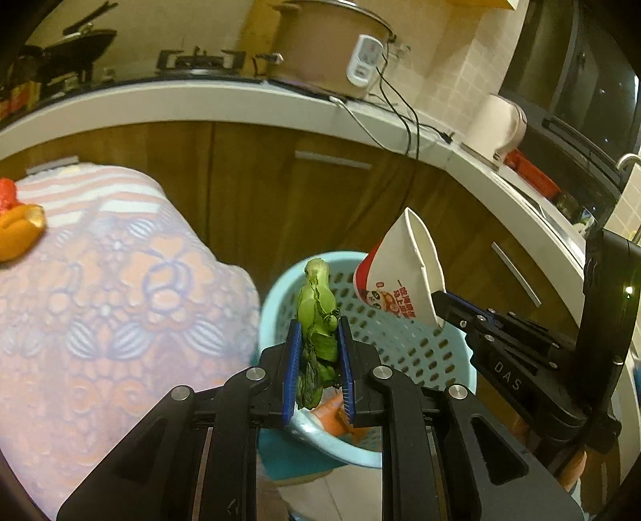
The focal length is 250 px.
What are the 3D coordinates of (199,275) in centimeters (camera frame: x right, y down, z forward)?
(-9.6, 0.7, 17.9)

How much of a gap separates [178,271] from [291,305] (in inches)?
5.95

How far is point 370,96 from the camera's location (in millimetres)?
609

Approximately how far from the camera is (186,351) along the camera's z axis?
0.445 ft

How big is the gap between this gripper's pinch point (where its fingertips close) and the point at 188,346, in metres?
0.09

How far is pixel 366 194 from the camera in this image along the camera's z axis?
469mm

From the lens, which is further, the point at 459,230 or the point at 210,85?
the point at 459,230

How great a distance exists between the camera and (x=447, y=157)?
422 mm

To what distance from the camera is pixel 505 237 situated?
1.122 feet

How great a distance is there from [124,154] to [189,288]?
0.28m

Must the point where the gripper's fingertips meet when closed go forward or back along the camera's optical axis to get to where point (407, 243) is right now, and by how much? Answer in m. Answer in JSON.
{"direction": "forward", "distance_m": 0.042}

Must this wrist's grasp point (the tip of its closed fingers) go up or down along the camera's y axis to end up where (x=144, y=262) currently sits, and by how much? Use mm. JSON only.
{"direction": "up", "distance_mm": 38}

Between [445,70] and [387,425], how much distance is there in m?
1.15

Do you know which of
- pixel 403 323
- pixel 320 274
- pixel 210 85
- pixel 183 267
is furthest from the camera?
pixel 403 323

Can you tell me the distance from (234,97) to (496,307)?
53.9cm

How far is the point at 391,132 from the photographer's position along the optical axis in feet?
1.15

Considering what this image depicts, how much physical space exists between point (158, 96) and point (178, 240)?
21.2 cm

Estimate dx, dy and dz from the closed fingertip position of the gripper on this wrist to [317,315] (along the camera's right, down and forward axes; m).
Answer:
(-0.001, -0.011, -0.012)

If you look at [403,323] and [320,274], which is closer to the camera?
[320,274]

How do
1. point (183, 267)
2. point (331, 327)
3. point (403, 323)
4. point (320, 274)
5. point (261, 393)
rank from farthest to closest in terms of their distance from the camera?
1. point (403, 323)
2. point (183, 267)
3. point (320, 274)
4. point (331, 327)
5. point (261, 393)

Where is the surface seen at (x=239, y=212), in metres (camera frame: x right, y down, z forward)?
(-0.143, -0.094, 0.413)

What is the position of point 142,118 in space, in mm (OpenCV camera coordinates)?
(-238, -196, 220)

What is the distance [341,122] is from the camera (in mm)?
323

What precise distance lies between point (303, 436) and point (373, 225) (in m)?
0.46

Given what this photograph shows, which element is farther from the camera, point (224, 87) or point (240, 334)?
point (224, 87)

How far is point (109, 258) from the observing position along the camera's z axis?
0.15 meters

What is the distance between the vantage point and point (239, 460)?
4.2 cm
